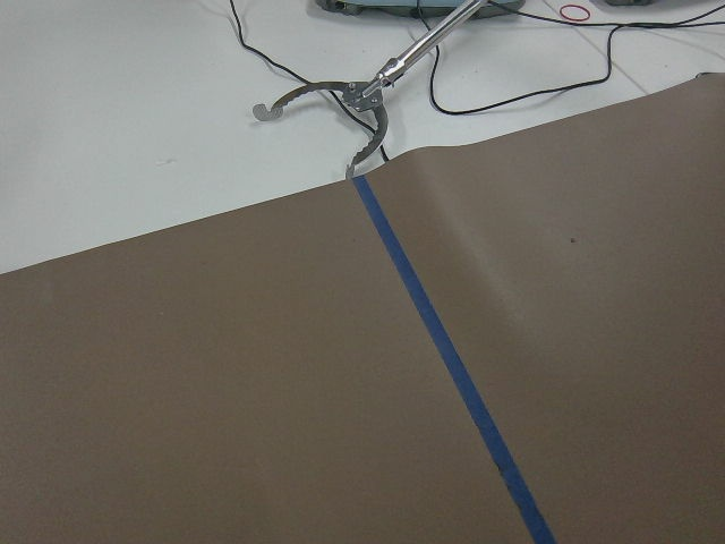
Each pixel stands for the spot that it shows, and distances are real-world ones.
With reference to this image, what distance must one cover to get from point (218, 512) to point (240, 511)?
0.012 m

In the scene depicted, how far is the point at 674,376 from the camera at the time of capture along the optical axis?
30.9cm

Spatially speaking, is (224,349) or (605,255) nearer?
(224,349)

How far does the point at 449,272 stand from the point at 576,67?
0.457 m

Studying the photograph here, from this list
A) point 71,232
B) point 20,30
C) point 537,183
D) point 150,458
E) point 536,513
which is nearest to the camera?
point 536,513

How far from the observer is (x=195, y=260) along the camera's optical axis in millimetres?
373

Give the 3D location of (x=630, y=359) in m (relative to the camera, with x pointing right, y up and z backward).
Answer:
(0.161, -0.051, -0.317)

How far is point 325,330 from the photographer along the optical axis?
13.31 inches

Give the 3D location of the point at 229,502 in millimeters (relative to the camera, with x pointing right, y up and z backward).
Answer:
(-71, -121, -280)

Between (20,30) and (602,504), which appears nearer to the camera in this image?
(602,504)

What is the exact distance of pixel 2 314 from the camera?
35.2 centimetres

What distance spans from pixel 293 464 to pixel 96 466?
4.35 inches

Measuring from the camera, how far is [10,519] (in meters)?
0.278

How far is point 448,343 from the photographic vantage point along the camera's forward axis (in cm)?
32.8

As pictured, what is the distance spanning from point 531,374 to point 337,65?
510 millimetres

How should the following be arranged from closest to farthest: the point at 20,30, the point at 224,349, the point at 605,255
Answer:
1. the point at 224,349
2. the point at 605,255
3. the point at 20,30

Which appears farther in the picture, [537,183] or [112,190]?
[112,190]

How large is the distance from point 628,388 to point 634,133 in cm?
23.4

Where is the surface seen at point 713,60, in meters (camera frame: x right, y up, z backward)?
(0.450, 0.276, -0.673)

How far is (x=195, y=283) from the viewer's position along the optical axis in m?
0.362

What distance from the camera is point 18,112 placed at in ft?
2.069

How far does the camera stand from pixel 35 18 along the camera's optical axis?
75.4 cm

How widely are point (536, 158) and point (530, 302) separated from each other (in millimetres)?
139
